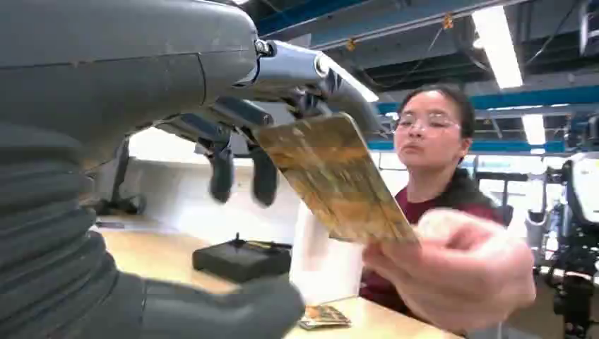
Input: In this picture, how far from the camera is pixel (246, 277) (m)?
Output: 0.575 meters.
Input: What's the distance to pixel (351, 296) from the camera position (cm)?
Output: Somewhere near 60.0 centimeters.
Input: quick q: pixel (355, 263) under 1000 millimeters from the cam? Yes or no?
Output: yes
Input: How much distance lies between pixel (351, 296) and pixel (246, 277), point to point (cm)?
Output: My estimate is 21.0 centimeters.
